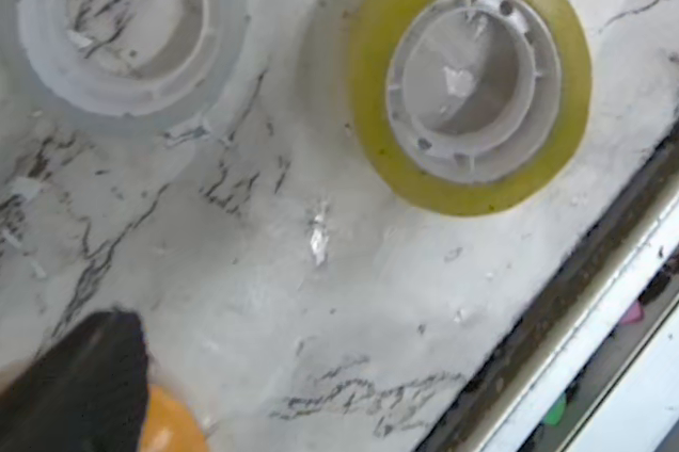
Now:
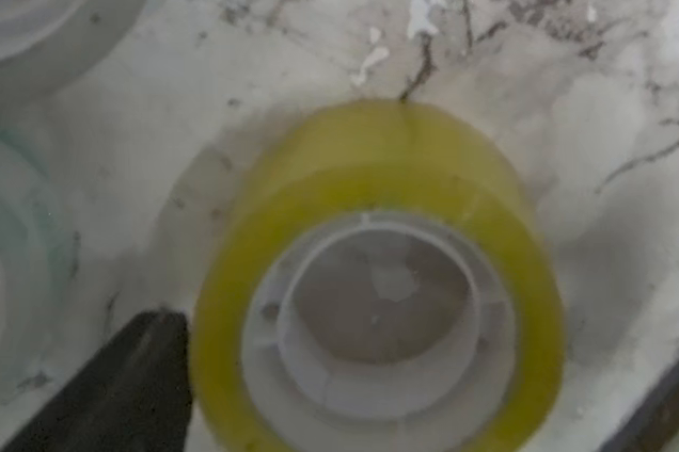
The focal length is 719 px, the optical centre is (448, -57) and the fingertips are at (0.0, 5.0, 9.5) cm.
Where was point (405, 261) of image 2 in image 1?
[469, 67]
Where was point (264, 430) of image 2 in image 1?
[392, 141]
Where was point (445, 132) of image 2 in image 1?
out of view
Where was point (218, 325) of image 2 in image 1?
[373, 59]
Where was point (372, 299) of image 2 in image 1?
[443, 92]
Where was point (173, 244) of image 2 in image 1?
[313, 34]
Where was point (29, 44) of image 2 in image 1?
out of view
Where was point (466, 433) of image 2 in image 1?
[518, 164]
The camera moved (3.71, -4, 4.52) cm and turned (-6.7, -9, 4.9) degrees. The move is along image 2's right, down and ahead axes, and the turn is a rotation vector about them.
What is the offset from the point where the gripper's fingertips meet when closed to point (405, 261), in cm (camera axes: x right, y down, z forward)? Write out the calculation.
Match in image 1: (469, 67)
Lens distortion: small
With the camera's turn undone = (469, 67) rotated by (6.7, 9, -4.9) degrees = (590, -24)
Parallax in y = -24 - 261 = -285 px
Pixels from centre = -24 - (-57) = 33 px
Depth = (focal length * move down - pixels from centre * move ahead) / parallax = (719 * (-4) - 33 * 4.52) / (-285) = (-2876 - 149.16) / (-285) = -3025.16 / (-285) = 10.6 cm
Right of the camera ~ -0.6 cm
Down from the camera ~ 4.4 cm
From the fingertips = (right, down, depth) - fingertips = (-0.6, 4.4, 10.6) - (0.0, 5.0, 9.5) = (-0.6, -0.6, 1.1) cm
Is that point where the fingertips would close? maybe
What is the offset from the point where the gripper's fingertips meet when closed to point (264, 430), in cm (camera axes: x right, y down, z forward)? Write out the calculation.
Match in image 1: (392, 141)
Lens distortion: small
With the camera's turn undone = (392, 141) rotated by (6.7, 9, -4.9) degrees = (518, 52)
Parallax in y = 52 - 430 = -378 px
Pixels from centre = 52 - (-57) = 109 px
Depth = (focal length * move down - pixels from centre * move ahead) / parallax = (719 * (-4) - 109 * 4.52) / (-378) = (-2876 - 492.68) / (-378) = -3368.68 / (-378) = 8.9 cm
Right of the camera ~ -2.3 cm
Down from the camera ~ 5.7 cm
From the fingertips = (right, down, depth) - fingertips = (-2.3, 5.7, 8.9) - (0.0, 5.0, 9.5) = (-2.3, 0.7, -0.6) cm
Is that point where the fingertips would close? maybe
